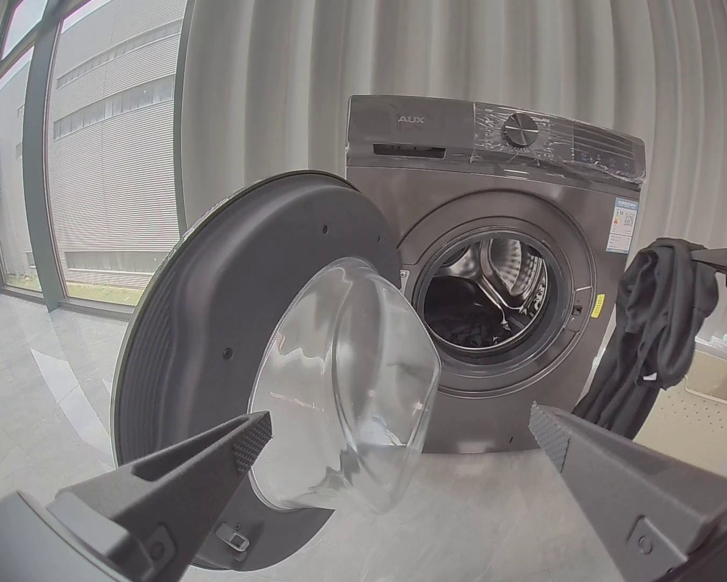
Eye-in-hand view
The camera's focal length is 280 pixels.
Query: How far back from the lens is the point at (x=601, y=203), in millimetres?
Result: 389mm.
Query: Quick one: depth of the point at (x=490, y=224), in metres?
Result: 0.452m.
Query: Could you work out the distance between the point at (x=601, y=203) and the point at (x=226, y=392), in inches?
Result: 24.3in.
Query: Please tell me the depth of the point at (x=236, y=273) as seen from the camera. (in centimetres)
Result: 16.0cm.
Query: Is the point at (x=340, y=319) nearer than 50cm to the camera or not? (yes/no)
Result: Yes.
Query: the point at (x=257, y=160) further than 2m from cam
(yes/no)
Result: No.
